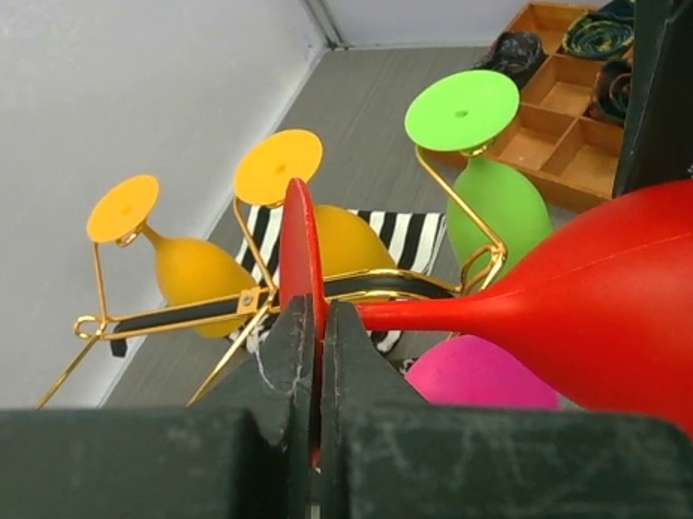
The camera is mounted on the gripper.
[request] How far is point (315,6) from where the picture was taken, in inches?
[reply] 39.2 inches
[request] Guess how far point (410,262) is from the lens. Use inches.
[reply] 27.2 inches
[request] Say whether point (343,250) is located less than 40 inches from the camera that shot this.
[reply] Yes
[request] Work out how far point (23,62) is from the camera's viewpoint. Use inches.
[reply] 25.6 inches
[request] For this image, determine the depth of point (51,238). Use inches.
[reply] 28.1 inches
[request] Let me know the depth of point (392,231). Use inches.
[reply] 28.6 inches
